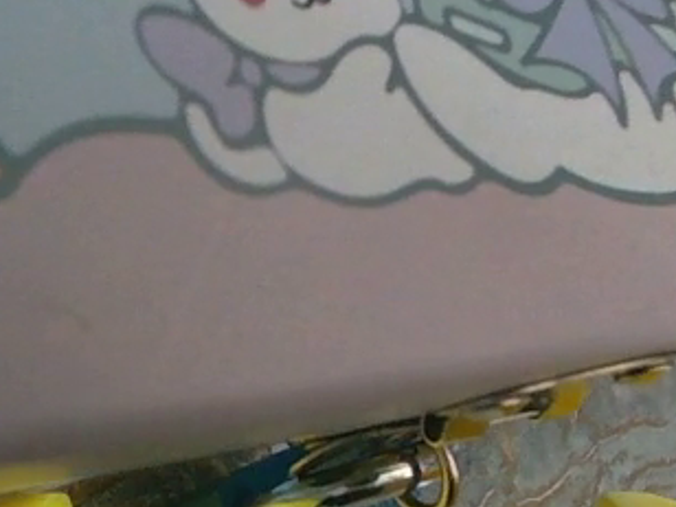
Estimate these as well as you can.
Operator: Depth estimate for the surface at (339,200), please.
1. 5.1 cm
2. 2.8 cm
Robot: 1.
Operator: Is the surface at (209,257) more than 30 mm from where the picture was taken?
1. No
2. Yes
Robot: 2.
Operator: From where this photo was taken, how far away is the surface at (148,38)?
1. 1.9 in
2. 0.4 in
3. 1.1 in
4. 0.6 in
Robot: 1.
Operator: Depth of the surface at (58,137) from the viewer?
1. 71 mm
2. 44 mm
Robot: 2.
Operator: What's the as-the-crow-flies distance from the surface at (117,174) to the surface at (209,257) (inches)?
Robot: 0.3 in
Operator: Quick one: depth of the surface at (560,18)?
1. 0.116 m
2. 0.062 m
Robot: 2.
